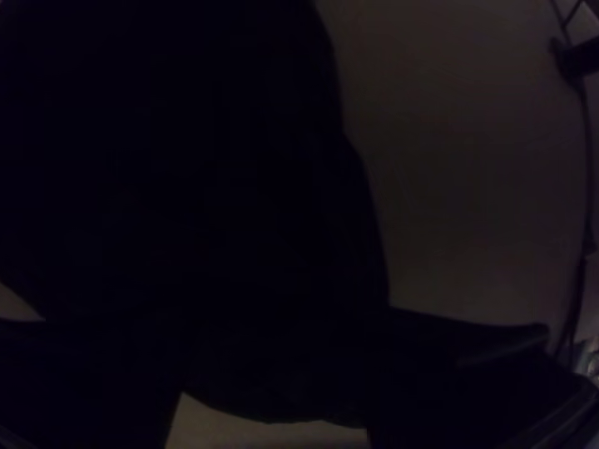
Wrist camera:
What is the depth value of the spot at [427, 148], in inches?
5.4 inches

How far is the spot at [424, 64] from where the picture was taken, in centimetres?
13.3 centimetres

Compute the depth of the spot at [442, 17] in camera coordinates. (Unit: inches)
5.2 inches

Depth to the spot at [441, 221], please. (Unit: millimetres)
140 millimetres

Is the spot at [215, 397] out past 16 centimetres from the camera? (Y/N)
N

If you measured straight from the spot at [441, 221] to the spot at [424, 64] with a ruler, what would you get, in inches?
3.5 inches

